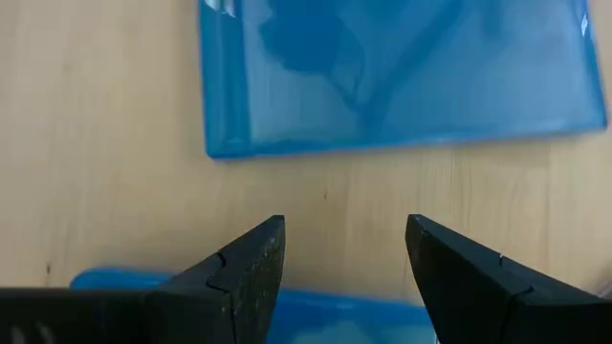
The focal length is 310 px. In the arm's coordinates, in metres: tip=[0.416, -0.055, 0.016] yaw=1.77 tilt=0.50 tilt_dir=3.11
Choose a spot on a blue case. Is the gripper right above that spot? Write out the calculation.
Blue case: pixel (335, 73)
Where the gripper would land: (327, 227)
Gap right in the picture: about 0.003 m
Gap up in the picture: about 0.066 m
Picture right, in the arm's axes = (cos(yaw), sin(yaw)) = (cos(1.77), sin(1.77)) = (-0.198, 0.980)
Picture up, in the arm's axes = (-sin(yaw), cos(yaw)) = (-0.980, -0.198)
Move = gap right * picture right + gap up * picture up = 0.003 * (-0.198, 0.980) + 0.066 * (-0.980, -0.198) = (-0.065, -0.010) m
New position = tip + move = (0.416, -0.055) + (-0.065, -0.010) = (0.351, -0.065) m
Length of the move = sqrt((-0.065)^2 + (-0.010)^2) = 0.066 m
Lined up (within 0.02 m)? 0.066 >= 0.02, so no
